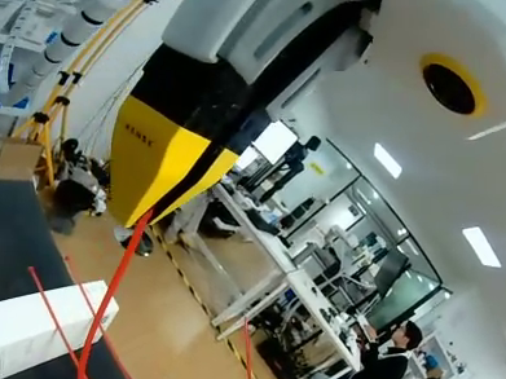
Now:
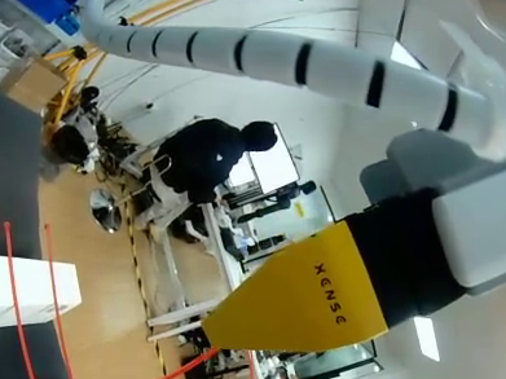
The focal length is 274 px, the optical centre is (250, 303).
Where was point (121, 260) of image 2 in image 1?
[165, 276]
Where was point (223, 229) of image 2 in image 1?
[248, 211]
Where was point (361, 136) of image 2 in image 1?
[339, 76]
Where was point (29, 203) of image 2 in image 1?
[49, 251]
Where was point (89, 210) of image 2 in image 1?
[118, 244]
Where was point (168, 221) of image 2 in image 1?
[196, 225]
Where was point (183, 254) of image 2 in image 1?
[223, 250]
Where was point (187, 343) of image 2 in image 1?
[257, 330]
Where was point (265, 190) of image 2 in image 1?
[274, 161]
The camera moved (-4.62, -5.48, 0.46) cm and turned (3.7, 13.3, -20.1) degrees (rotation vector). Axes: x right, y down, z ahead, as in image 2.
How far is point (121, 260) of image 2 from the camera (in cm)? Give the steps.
Match in image 1: (165, 276)
Lens distortion: too large to triangulate
Estimated depth ≈ 187.2 cm
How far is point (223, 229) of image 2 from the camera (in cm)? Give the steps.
Match in image 1: (248, 211)
Lens distortion: small
Corrected for the turn = (248, 211) rotated by (-3.7, -13.3, 20.1) degrees = (214, 223)
Shift in x = 214 - 223 = -9 px, too small to triangulate
Estimated depth ≈ 187.1 cm
